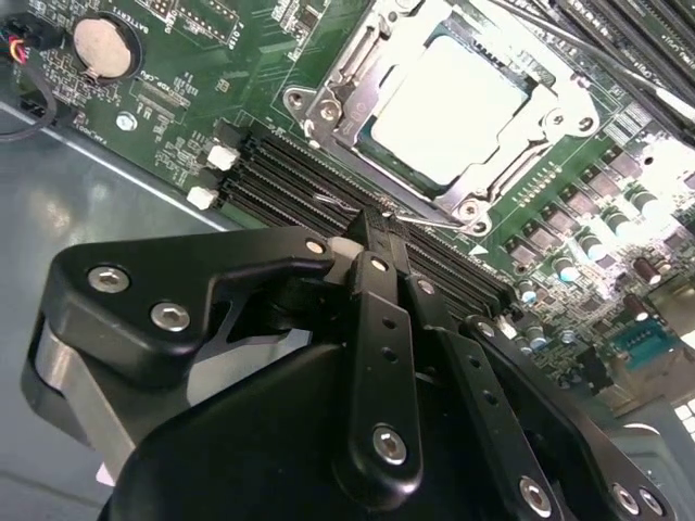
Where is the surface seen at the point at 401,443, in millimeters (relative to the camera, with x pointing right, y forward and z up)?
(8, 64, -28)

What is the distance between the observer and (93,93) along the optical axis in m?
0.166

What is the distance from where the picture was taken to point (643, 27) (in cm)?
14.0

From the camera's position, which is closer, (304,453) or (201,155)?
(304,453)

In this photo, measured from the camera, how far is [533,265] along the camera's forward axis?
0.650 ft

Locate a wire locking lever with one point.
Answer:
(429, 223)

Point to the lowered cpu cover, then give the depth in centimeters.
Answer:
(350,76), 15.1 centimeters

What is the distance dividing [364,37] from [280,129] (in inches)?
1.86

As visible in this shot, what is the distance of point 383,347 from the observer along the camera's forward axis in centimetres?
8.3

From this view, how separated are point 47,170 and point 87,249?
12.5 cm

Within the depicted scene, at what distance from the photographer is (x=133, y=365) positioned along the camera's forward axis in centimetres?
6.7

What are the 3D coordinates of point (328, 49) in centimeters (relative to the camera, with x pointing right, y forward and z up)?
(-0.6, 15.2, 7.4)

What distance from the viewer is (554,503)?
0.216 feet

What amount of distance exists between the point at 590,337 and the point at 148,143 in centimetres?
23.0

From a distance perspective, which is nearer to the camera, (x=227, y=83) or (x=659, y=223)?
(x=227, y=83)

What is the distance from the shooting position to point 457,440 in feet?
0.255

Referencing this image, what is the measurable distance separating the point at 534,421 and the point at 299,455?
0.199 feet

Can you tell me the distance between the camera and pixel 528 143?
0.525 ft

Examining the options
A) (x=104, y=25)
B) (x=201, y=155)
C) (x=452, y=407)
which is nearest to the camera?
(x=452, y=407)
